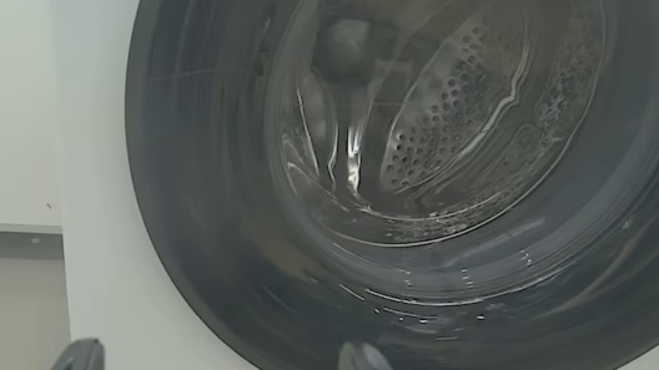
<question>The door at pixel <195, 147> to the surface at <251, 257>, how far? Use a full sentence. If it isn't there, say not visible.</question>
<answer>The distance of the door at pixel <195, 147> from the surface at <251, 257> is about 0.093 m.</answer>
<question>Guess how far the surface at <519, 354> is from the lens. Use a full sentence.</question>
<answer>The picture puts the surface at <519, 354> at a depth of 0.507 m.</answer>
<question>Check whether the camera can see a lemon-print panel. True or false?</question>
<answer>False.</answer>
